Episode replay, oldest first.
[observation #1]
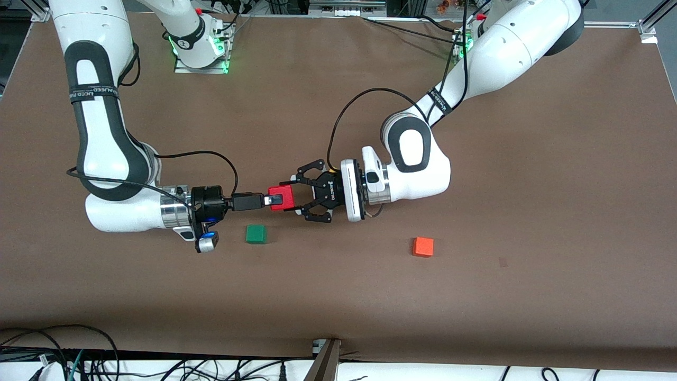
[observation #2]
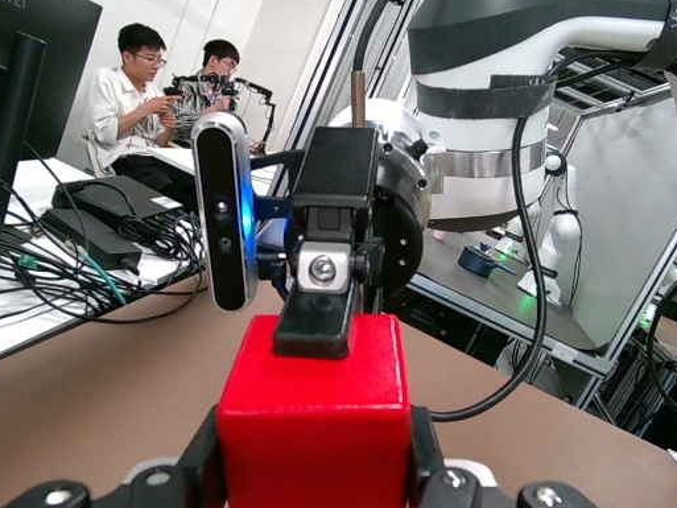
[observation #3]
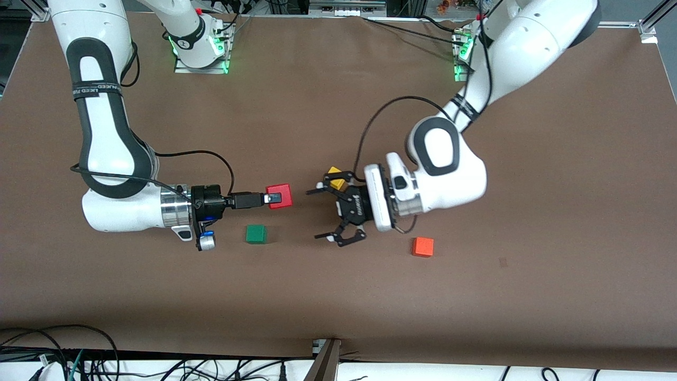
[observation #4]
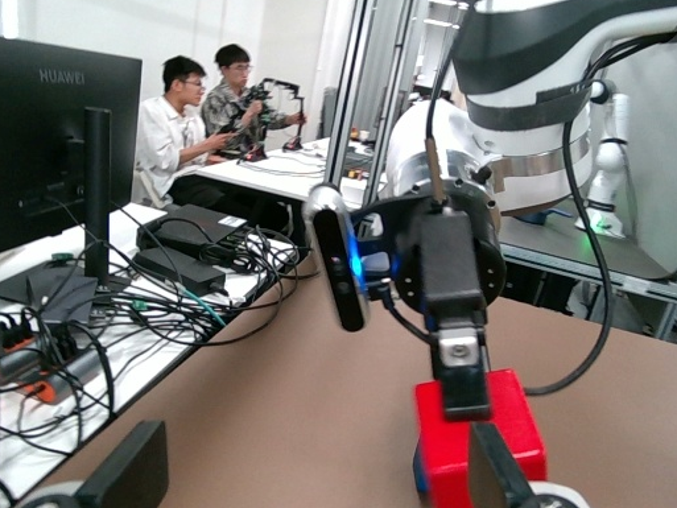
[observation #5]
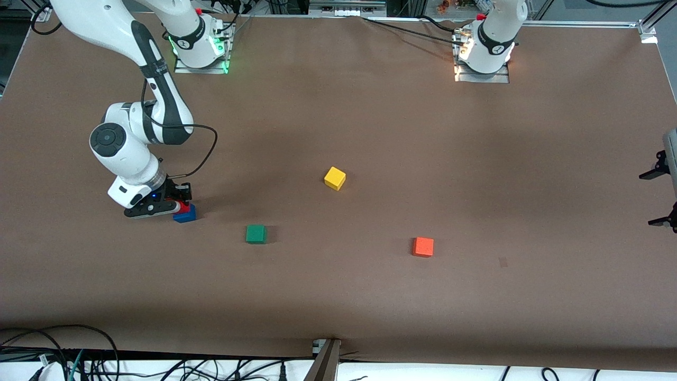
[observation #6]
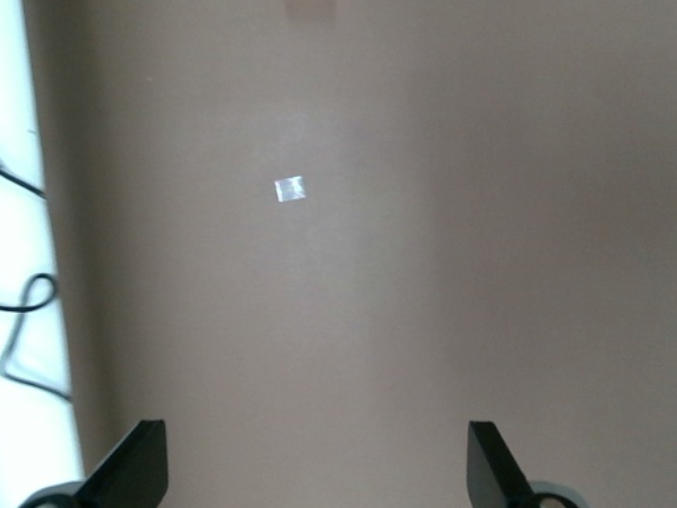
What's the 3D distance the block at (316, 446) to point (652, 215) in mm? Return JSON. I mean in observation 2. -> {"answer_mm": 2236}
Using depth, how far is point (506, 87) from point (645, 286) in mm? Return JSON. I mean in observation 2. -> {"answer_mm": 1767}
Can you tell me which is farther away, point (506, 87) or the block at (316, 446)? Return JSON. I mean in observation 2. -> {"answer": "point (506, 87)"}
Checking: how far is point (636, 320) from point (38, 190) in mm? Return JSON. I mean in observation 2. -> {"answer_mm": 1885}
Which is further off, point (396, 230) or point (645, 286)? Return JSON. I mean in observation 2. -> {"answer": "point (645, 286)"}
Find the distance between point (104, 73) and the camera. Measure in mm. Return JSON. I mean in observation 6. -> {"answer_mm": 565}
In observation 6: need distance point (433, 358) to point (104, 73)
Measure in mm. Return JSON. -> {"answer_mm": 486}
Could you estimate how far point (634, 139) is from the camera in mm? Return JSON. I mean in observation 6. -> {"answer_mm": 542}
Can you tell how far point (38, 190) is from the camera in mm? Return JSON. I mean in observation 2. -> {"answer_mm": 1104}
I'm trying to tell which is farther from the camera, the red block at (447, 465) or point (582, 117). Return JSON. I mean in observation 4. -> {"answer": "point (582, 117)"}
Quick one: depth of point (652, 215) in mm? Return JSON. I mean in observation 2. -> {"answer_mm": 1971}
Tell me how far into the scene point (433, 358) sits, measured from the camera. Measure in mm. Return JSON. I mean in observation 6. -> {"answer_mm": 579}
